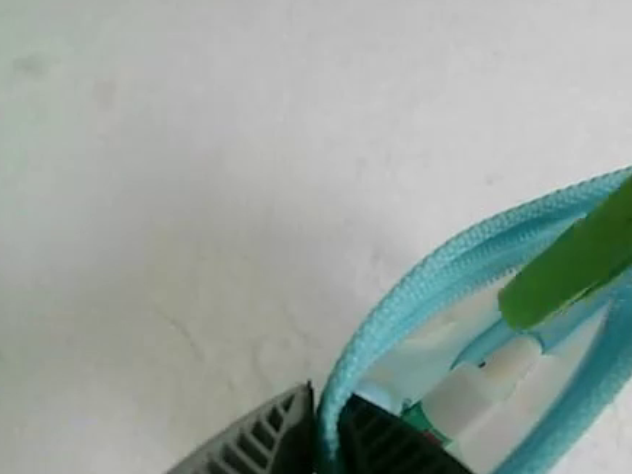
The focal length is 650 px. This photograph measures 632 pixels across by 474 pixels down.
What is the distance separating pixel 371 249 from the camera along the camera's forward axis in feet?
1.20

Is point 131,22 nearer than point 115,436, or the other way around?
point 115,436

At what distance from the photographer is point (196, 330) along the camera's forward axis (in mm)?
349

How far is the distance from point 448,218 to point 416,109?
0.08 m

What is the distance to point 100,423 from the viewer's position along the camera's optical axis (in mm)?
329

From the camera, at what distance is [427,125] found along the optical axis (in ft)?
1.31

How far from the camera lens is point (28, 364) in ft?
1.13

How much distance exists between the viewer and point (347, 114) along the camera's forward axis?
40.5 cm

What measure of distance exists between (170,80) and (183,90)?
0.01 m

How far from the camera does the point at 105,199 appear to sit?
15.15 inches

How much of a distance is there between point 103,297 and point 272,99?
6.11 inches

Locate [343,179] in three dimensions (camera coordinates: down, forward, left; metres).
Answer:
(-0.034, 0.386, -0.016)

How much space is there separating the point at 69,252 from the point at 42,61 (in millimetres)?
136

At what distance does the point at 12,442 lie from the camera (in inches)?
12.89

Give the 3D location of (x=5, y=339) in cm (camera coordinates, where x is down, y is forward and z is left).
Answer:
(5.4, 35.1, 16.1)

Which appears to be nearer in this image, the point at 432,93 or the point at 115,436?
the point at 115,436

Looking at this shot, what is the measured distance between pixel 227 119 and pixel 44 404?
0.19 metres

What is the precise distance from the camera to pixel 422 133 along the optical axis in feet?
1.31

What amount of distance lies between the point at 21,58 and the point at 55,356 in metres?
0.20

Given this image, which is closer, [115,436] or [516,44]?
[115,436]

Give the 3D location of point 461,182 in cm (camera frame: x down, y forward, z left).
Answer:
(-3.2, 38.2, -8.5)
